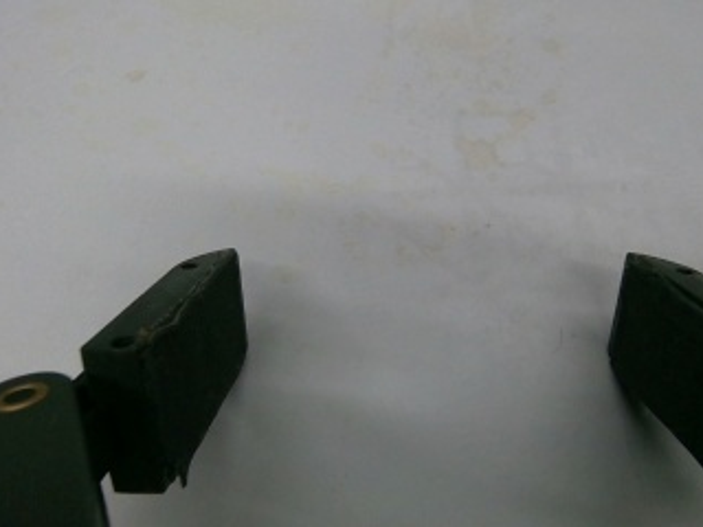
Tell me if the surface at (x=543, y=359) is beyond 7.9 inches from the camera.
no

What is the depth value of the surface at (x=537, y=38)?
15.0 centimetres

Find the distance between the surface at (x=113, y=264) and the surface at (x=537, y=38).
14.2 centimetres

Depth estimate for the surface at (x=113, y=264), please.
12.0 centimetres

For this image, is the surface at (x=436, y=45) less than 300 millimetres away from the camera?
yes

